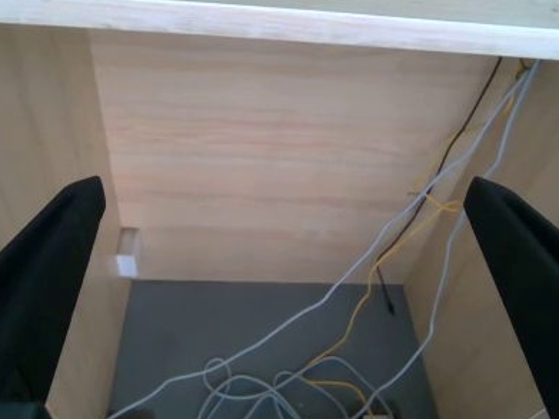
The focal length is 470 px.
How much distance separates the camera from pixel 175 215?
1055mm

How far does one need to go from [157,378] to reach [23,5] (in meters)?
0.960

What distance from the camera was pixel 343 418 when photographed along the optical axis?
107.1 cm

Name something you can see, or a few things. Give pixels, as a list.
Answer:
- counter edge facing loose cables [269, 29]

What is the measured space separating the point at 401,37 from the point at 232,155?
69.4cm

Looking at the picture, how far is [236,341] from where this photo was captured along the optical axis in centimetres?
114.8

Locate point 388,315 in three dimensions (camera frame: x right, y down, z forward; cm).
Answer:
(27.5, 26.8, 123.9)

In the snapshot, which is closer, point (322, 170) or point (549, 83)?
point (549, 83)

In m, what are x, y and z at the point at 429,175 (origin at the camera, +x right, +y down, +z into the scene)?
(0.314, -0.069, 1.034)

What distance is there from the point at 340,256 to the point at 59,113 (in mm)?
764

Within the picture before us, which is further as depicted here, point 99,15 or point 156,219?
point 156,219

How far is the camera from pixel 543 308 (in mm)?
100

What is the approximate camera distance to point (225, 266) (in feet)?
3.940

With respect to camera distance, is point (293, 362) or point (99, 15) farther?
point (293, 362)

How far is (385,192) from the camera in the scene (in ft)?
3.485

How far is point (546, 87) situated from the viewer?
2.628 ft

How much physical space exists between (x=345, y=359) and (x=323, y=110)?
592 millimetres

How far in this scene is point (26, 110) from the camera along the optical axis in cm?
53.5
